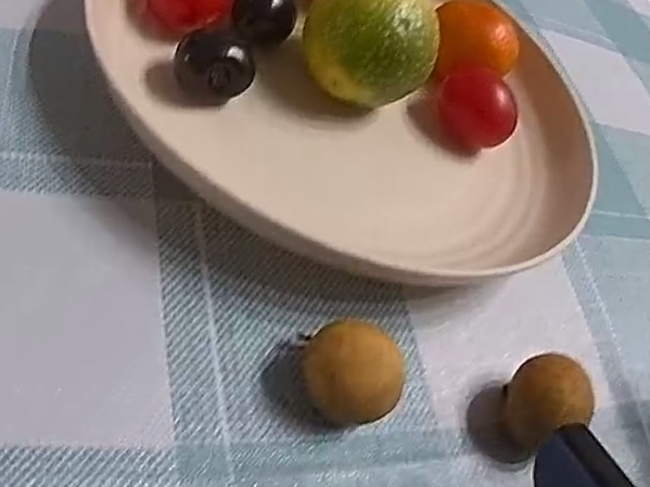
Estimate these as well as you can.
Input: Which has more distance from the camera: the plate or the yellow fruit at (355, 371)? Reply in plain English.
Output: The plate.
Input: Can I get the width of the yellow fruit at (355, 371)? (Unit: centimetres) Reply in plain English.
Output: About 2.8 centimetres.
